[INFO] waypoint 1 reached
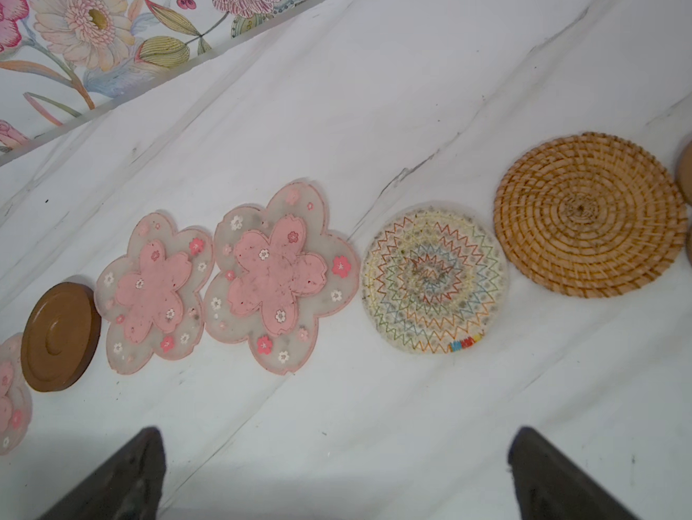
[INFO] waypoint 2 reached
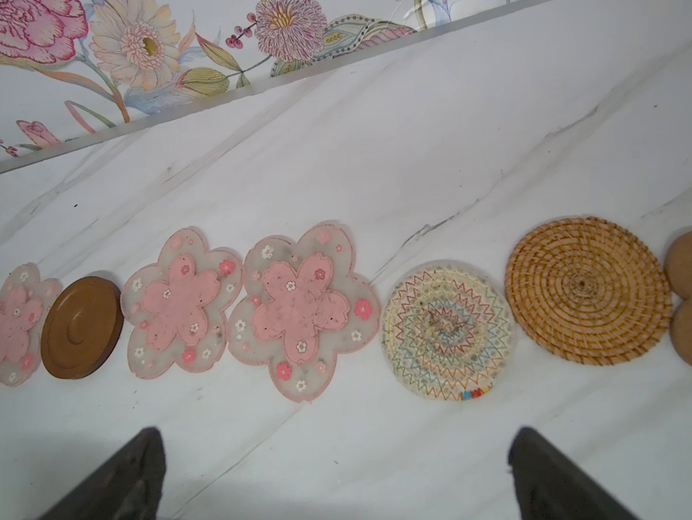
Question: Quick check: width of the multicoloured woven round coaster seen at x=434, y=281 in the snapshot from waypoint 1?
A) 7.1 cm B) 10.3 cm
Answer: B

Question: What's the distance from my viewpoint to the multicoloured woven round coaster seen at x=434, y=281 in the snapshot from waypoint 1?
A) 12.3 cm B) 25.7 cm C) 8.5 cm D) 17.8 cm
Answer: B

